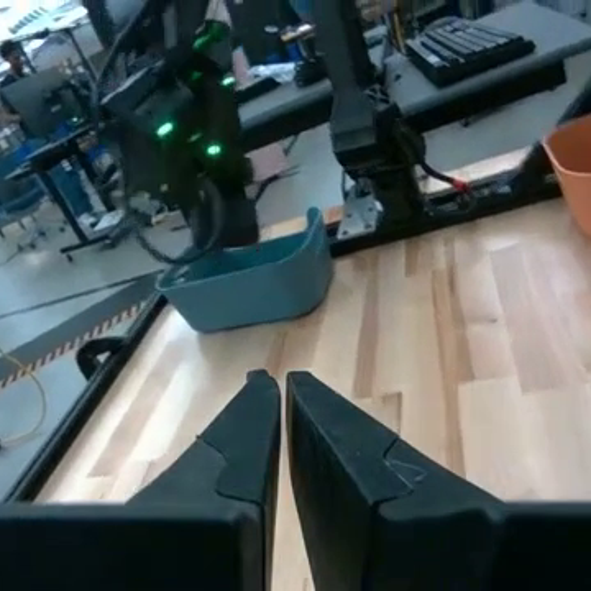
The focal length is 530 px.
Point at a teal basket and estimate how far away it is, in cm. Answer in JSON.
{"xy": [256, 284], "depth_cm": 58.3}
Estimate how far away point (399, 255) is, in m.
0.627
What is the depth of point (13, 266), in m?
5.354
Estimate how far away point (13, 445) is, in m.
2.446
